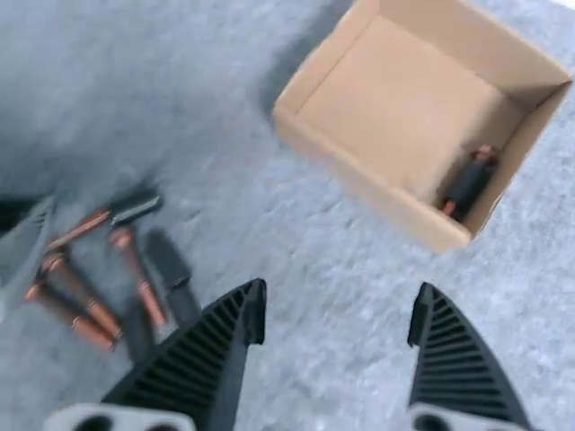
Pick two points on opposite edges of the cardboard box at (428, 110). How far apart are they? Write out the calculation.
Actual size ≈ 15.5 cm
Edge pixels: (325, 39), (516, 171)
Apparent size = √((516 − 325)² + (171 − 39)²) = 232 px
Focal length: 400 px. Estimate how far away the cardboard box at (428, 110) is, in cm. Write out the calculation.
Distance from the camera = focal length × actual size / apparent size = 400 × 15.5 / 232 = 26.7 cm
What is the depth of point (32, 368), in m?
0.267
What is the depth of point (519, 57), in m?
0.288
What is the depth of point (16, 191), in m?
0.290
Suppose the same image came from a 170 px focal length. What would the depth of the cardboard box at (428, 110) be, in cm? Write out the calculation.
Distance from the camera = focal length × actual size / apparent size = 170 × 15.5 / 232 = 11.4 cm
